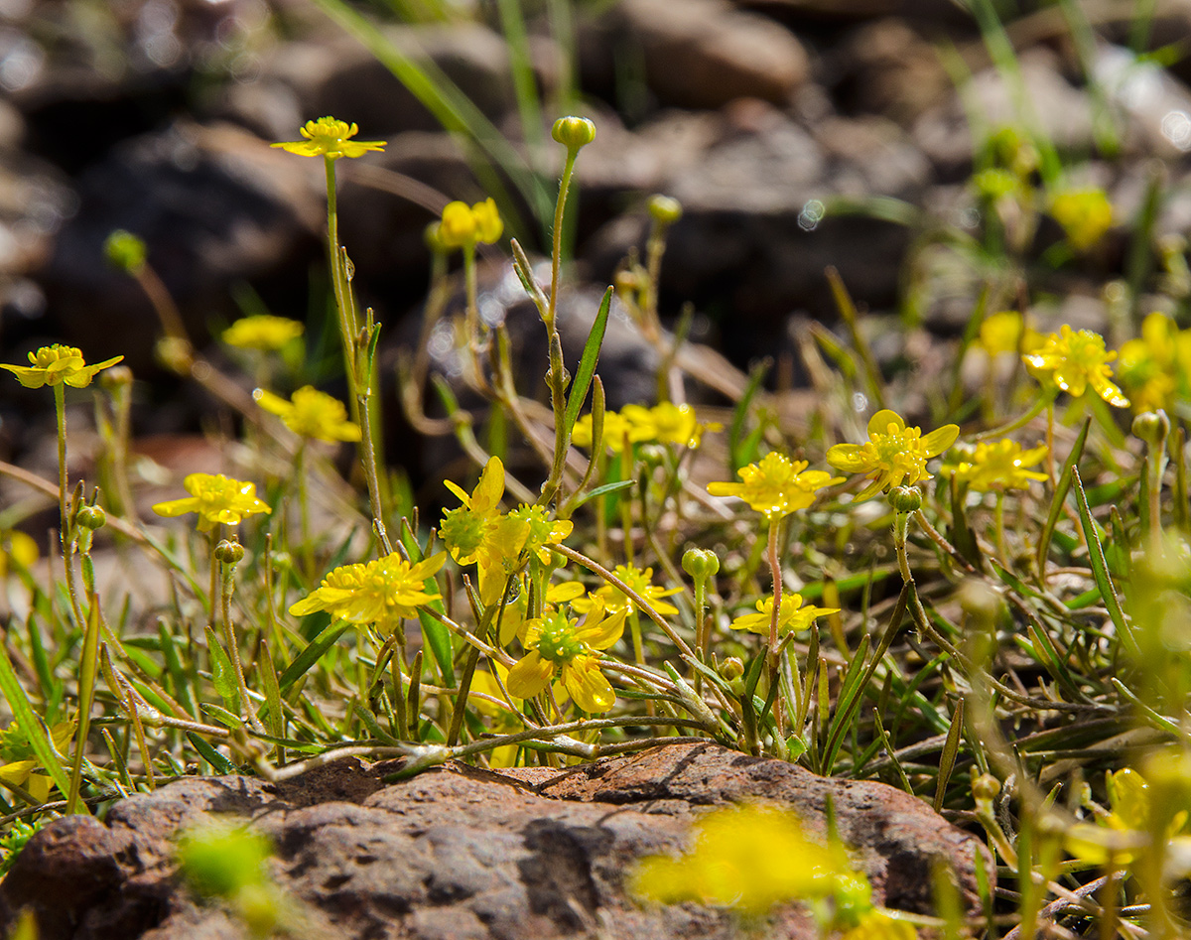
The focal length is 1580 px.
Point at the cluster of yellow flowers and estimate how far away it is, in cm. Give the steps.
Position in the image: (644, 427)
Endpoints: (571, 433), (719, 424)
Size in the image = sqrt((719 - 571)^2 + (433 - 424)^2) = 148 px
Actual size ≈ 1.4 cm
Depth = focal length * actual size / size in the image = 1580 * 1.4 / 148 = 14.9 cm
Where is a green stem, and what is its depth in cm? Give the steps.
Position in the image: (64, 501)
Endpoints: (56, 385), (77, 623)
Size in the image = sqrt((77 - 56)^2 + (623 - 385)^2) = 239 px
Actual size ≈ 1.8 cm
Depth = focal length * actual size / size in the image = 1580 * 1.8 / 239 = 11.9 cm
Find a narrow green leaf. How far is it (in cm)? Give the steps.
Position in the image: (1102, 567)
Endpoints: (1073, 468), (1130, 653)
Size in the image = sqrt((1130 - 1073)^2 + (653 - 468)^2) = 194 px
Actual size ≈ 1.5 cm
Depth = focal length * actual size / size in the image = 1580 * 1.5 / 194 = 12.2 cm
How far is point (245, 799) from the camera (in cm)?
11.1
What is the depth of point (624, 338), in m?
0.22
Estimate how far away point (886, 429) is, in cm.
12.0
